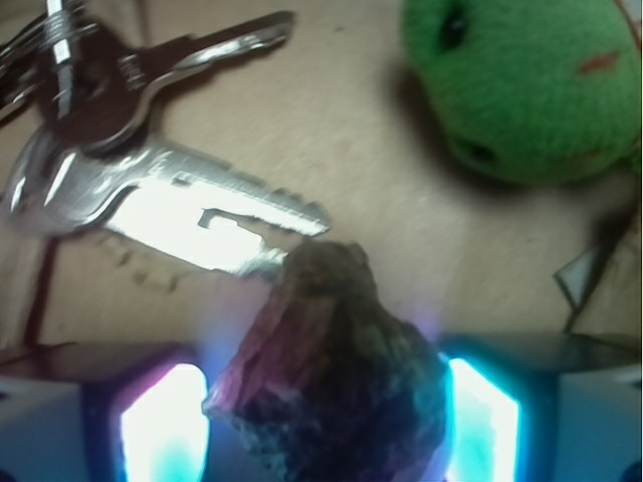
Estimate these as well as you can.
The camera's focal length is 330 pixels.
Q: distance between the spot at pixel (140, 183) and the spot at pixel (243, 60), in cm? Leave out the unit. 4.4
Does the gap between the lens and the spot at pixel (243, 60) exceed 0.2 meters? No
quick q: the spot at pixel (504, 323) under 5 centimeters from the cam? No
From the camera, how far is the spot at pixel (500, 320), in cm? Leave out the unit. 8.3
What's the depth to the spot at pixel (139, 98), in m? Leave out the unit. 0.084
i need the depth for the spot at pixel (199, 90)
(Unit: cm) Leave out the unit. 9.0
